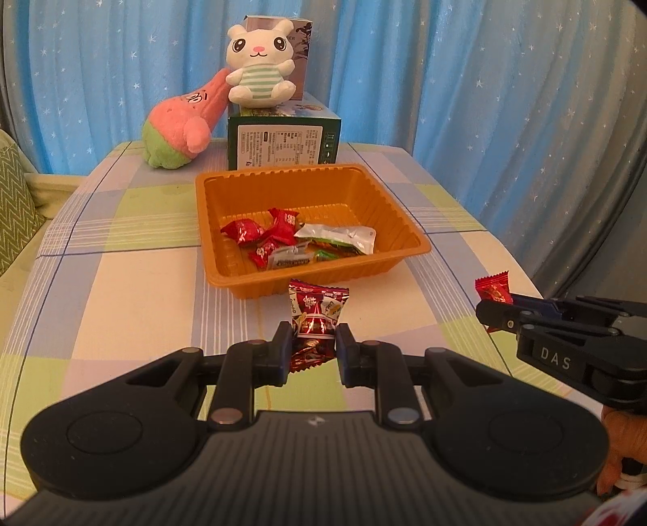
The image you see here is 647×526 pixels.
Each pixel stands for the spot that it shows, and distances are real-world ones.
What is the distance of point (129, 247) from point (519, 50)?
107.7 cm

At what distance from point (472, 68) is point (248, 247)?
0.820m

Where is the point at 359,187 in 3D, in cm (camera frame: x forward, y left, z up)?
(48.3, -7.2, 11.2)

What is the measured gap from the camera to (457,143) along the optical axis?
0.828m

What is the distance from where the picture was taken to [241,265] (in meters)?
0.378

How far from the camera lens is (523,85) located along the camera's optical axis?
66.5 cm

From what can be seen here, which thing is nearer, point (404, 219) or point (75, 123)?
point (404, 219)

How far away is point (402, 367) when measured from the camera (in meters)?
0.084

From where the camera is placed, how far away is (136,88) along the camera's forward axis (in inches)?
27.95

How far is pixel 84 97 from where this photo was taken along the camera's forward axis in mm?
732

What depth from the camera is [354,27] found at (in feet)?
2.066

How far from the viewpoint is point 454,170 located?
88.5cm

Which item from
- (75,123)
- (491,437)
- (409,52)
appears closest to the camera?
(491,437)

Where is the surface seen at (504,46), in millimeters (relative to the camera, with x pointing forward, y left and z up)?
(575, -539, 599)

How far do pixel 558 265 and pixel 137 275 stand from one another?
1496 mm

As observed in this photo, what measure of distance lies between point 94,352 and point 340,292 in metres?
0.282

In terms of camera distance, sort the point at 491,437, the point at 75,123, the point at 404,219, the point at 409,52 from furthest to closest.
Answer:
the point at 75,123, the point at 409,52, the point at 404,219, the point at 491,437

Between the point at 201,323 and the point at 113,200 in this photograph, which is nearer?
the point at 201,323

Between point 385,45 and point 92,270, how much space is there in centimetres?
85.5

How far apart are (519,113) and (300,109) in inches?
29.28

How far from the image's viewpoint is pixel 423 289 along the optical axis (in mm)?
397

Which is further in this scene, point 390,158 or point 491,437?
point 390,158

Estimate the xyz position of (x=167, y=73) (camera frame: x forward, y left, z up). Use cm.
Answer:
(67.9, 43.0, 52.8)
